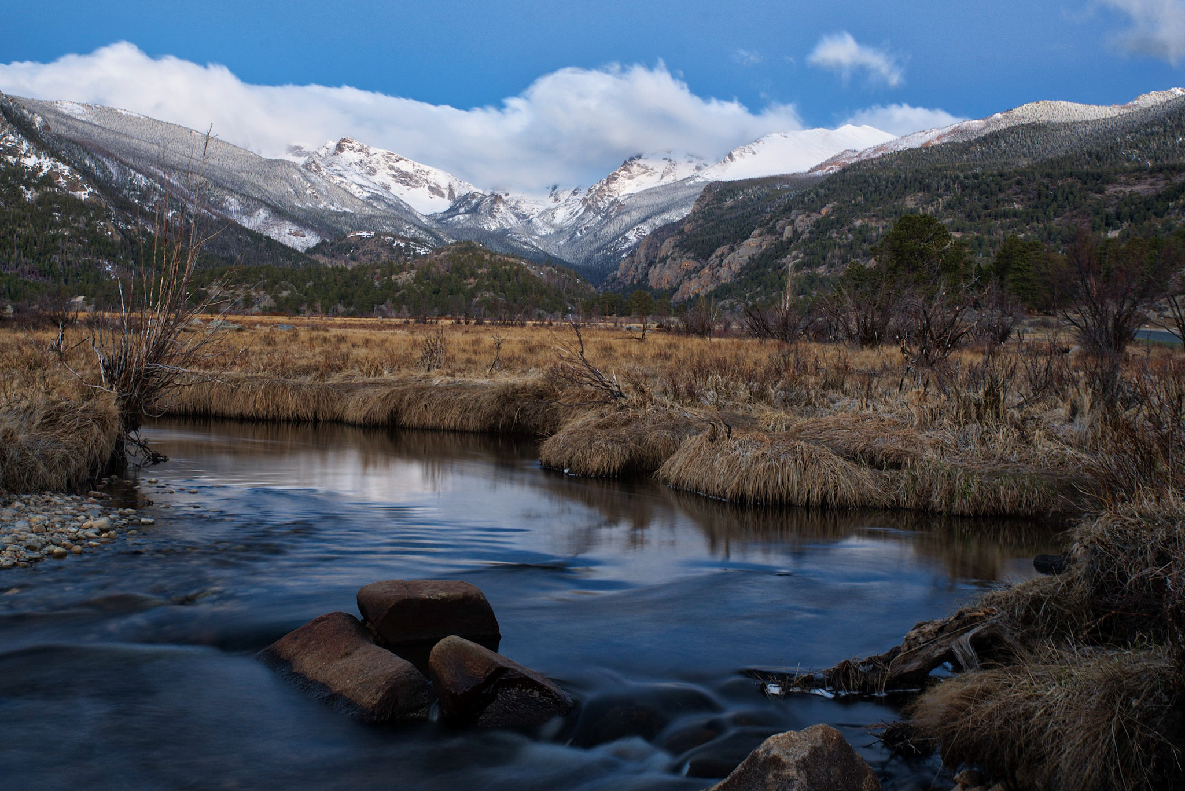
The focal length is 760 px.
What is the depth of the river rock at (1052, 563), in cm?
796.5
